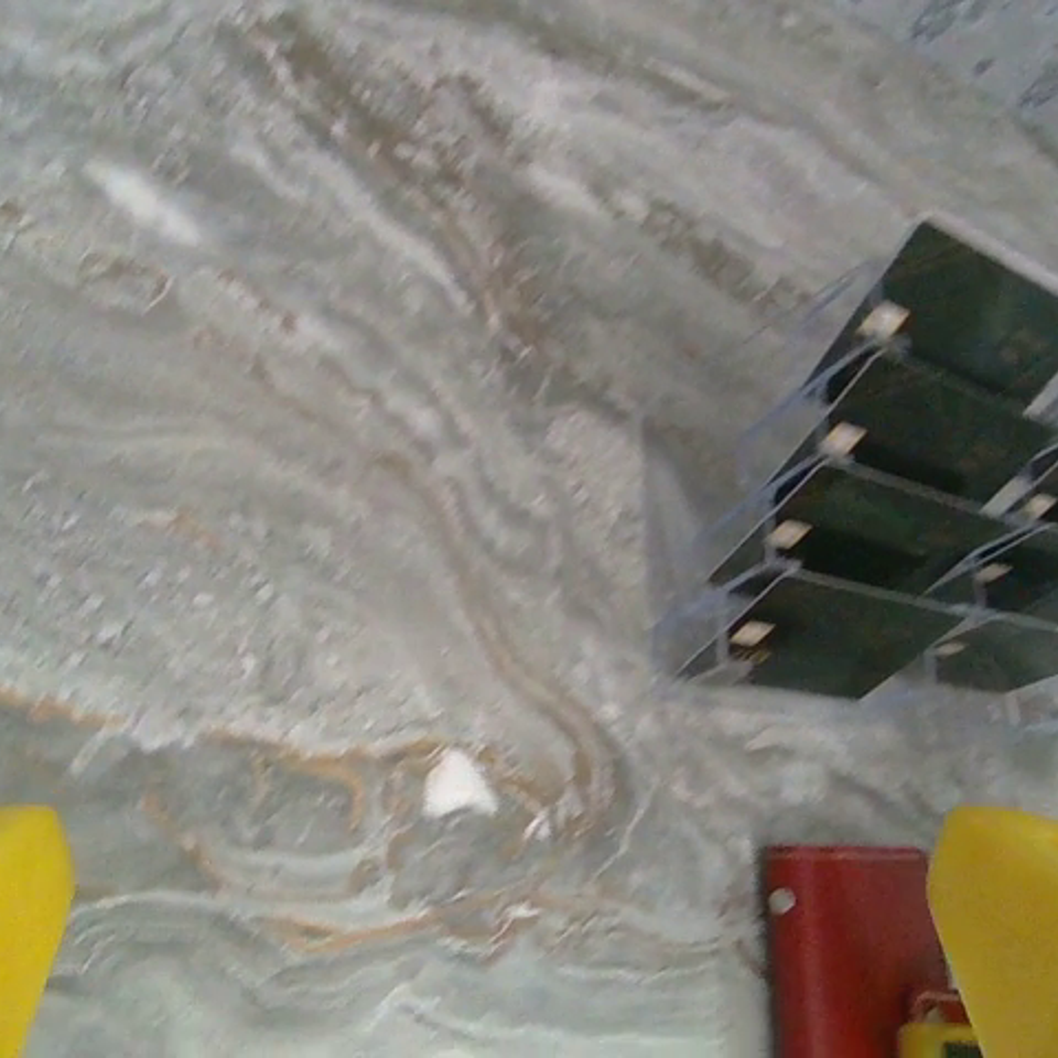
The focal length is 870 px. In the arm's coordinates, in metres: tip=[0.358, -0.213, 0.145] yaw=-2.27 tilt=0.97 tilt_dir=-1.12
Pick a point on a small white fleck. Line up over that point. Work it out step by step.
Small white fleck: at (457, 781)
Spot straight below the gripper: (209, 875)
Error right in the picture ~ 0.062 m
Error up in the picture ~ 0.024 m
Picture right, in the arm's axes = (cos(yaw), sin(yaw)) = (cos(-2.27), sin(-2.27)) = (-0.644, -0.765)
Picture up, in the arm's axes = (-sin(yaw), cos(yaw)) = (0.765, -0.644)
Move = error right * picture right + error up * picture up = 0.062 * (-0.644, -0.765) + 0.024 * (0.765, -0.644) = (-0.022, -0.063) m
Goal = tip + move = (0.358, -0.213) + (-0.022, -0.063) = (0.336, -0.276) m
Length of the move = sqrt((-0.022)**2 + (-0.063)**2) = 0.067 m
Lined up to begin with (within 0.02 m)? 0.067 >= 0.02, so no
